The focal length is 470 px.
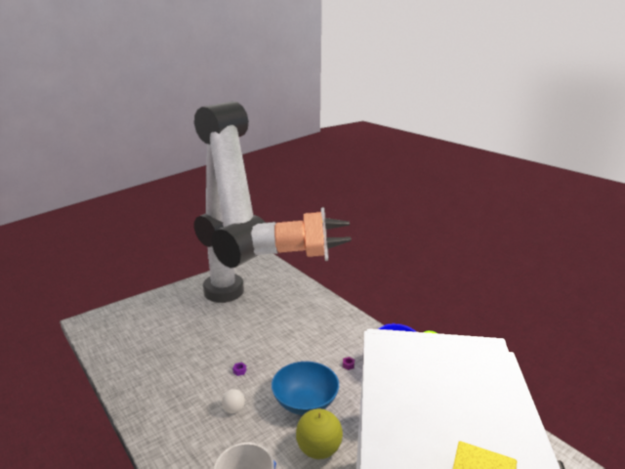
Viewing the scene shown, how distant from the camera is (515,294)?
2.661 m

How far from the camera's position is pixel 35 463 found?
1651 millimetres

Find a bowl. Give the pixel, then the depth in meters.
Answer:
[305, 387], 0.956 meters

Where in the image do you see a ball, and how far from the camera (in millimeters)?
[232, 401], 879 millimeters

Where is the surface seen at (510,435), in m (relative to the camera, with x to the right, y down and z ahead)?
(0.216, 0.219, 0.518)

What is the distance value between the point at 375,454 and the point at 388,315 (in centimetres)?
201.6

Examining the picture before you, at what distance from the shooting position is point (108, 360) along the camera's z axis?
1.035m

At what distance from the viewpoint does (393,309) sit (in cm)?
252.3

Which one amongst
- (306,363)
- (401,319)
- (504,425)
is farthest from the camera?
(401,319)

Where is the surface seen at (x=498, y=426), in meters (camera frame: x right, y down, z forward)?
(0.207, 0.214, 0.529)

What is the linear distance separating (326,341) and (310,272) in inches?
70.10

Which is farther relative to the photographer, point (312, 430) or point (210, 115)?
point (210, 115)

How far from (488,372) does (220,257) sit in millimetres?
547

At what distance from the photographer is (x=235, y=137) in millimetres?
1031

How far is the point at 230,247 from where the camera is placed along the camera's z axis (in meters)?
0.915

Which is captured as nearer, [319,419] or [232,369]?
[319,419]

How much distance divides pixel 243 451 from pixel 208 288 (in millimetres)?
555

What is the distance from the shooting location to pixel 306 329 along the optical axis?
1138 mm

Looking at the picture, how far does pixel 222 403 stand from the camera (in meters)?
0.890
